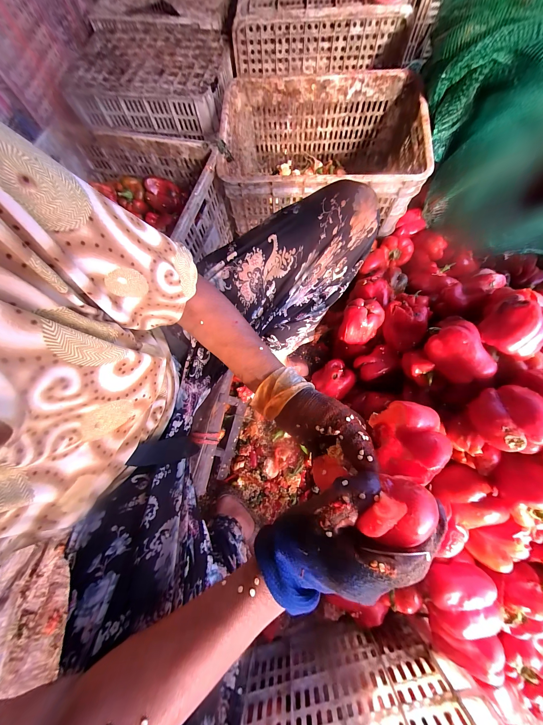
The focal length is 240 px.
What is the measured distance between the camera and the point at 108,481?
0.936 ft

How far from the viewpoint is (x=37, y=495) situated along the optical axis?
0.662 feet

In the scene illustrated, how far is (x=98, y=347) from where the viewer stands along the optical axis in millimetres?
211

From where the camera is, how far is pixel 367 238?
325 mm

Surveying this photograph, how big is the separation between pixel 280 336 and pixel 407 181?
49.9cm

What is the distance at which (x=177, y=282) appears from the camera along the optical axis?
269 millimetres

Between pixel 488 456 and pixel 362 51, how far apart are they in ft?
3.756

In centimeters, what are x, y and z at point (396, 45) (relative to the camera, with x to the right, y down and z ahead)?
(35.1, -89.3, 68.4)

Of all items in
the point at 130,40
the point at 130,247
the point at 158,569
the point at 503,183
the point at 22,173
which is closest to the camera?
the point at 22,173

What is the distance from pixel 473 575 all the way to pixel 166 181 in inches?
43.12

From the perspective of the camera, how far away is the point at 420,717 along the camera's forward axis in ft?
1.113

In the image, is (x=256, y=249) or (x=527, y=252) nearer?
(x=256, y=249)

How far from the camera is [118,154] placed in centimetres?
70.5

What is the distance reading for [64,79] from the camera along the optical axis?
0.794 m

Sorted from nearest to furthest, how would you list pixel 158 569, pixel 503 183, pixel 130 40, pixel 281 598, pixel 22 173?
pixel 22 173 → pixel 281 598 → pixel 158 569 → pixel 503 183 → pixel 130 40

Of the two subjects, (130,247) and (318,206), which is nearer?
(130,247)

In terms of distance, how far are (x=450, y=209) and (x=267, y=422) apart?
0.799m

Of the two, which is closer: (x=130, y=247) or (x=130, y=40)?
(x=130, y=247)

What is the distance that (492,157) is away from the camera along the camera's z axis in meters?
0.581

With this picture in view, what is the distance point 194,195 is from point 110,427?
54.3 centimetres

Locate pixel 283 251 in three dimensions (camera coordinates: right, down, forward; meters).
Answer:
(0.016, -0.147, 0.324)

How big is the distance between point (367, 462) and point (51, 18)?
1626 mm

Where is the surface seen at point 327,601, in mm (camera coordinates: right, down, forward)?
(117, 498, 506)
